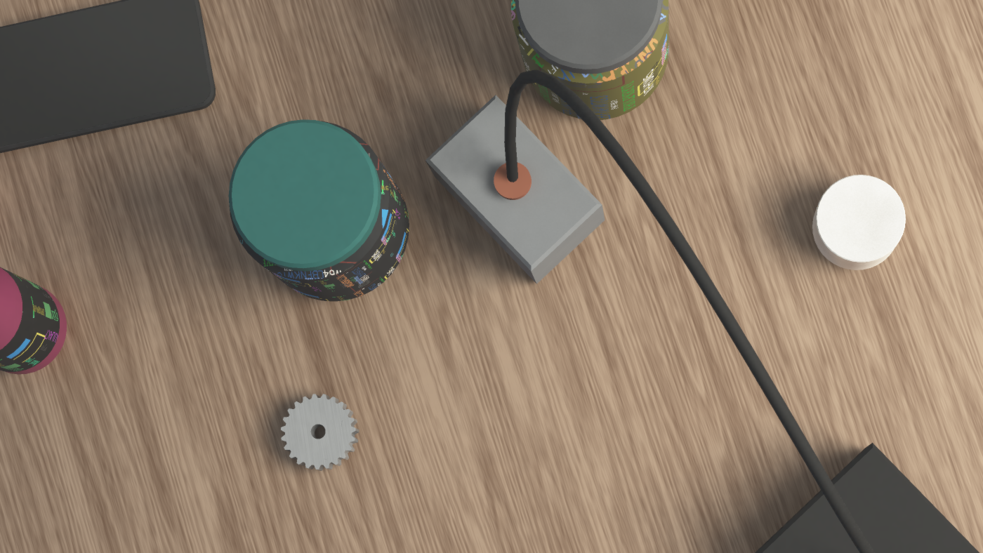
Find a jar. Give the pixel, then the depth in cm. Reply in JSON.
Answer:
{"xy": [318, 210], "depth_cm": 113.5}

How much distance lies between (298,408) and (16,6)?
29.5 centimetres

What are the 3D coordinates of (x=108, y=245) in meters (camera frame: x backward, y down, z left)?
(-1.261, -0.018, 0.221)

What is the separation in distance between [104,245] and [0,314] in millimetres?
125

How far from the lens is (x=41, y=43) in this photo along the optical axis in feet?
4.176

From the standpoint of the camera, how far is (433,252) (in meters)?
1.245

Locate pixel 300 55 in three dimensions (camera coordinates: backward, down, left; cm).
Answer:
(-126.8, -12.8, 11.1)

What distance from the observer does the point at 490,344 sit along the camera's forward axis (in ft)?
4.053

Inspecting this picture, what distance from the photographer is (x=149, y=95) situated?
1.263 meters

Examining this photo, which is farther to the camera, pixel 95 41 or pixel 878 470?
pixel 95 41

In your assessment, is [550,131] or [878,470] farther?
[550,131]

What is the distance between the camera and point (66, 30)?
127.3 centimetres

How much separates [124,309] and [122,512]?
0.116m

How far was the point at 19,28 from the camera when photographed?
4.184 ft

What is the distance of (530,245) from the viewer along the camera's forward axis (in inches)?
46.69

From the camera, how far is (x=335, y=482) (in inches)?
48.48

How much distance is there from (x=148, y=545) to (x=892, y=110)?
486 millimetres
